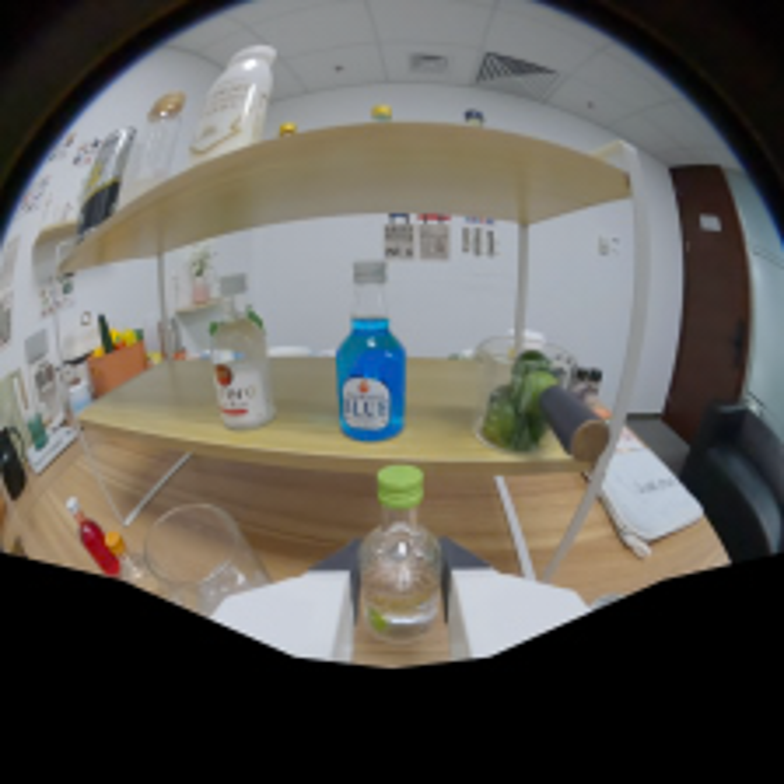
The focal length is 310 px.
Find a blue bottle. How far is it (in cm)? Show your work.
Position in the image: (369, 376)
Endpoints: (371, 264), (371, 439)
Size in pixels = 439 − 264 = 175 px
True size ≈ 9.6 cm
Distance = focal length × true size / size in pixels = 310 × 9.6 / 175 = 17.0 cm
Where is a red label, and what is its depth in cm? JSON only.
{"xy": [239, 369], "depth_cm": 16.5}
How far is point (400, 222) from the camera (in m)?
1.69
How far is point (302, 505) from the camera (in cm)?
33.6
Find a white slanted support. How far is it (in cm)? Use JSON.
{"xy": [586, 509], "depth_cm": 16.2}
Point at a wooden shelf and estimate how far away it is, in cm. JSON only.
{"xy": [299, 435], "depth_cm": 17.9}
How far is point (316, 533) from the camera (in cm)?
29.6
